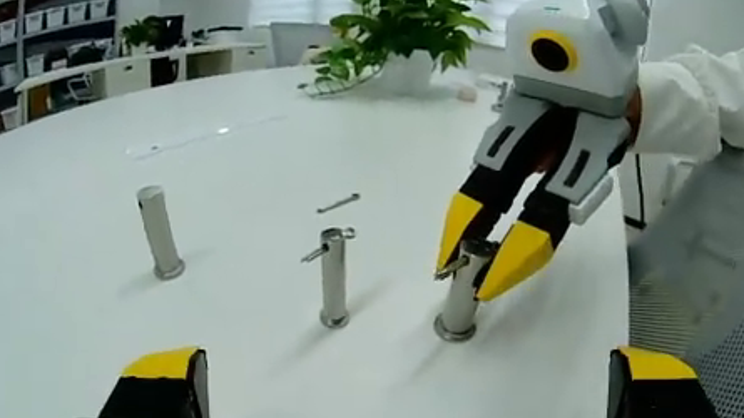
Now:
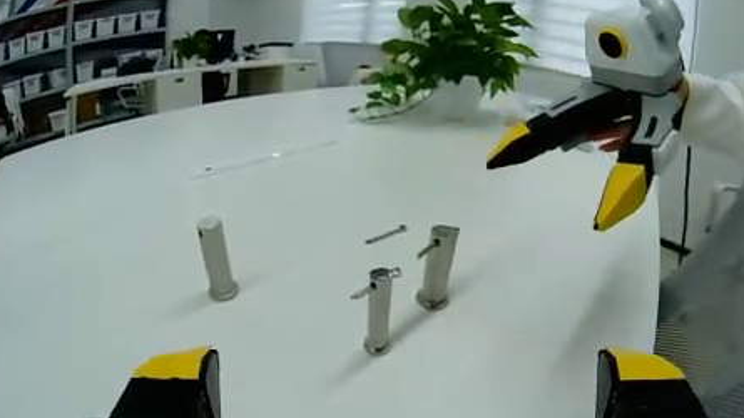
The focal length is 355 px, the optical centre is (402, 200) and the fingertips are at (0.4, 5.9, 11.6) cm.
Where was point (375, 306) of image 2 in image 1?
[328, 272]
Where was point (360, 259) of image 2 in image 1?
[310, 231]
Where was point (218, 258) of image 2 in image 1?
[161, 232]
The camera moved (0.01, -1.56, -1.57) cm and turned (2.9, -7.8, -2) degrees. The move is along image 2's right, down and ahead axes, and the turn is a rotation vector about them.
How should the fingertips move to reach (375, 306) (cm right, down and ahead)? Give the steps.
Match in image 1: (328, 272)
Lens distortion: too large to triangulate
Estimated depth ≈ 20.5 cm
Right of the camera ≈ -1.6 cm
Down from the camera ≈ 6.3 cm
From the fingertips = (right, down, depth) - fingertips = (-1.6, 6.3, 20.5) - (0.4, 5.9, 11.6) = (-2.0, 0.4, 8.9) cm
Between the fingers? no
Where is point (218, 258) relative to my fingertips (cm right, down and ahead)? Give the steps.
Match in image 1: (161, 232)
Lens distortion: too large to triangulate
Estimated depth ≈ 23.4 cm
Right of the camera ≈ -13.6 cm
Down from the camera ≈ 4.2 cm
From the fingertips = (right, down, depth) - fingertips = (-13.6, 4.2, 23.4) - (0.4, 5.9, 11.6) = (-14.0, -1.7, 11.8) cm
Between the fingers? no
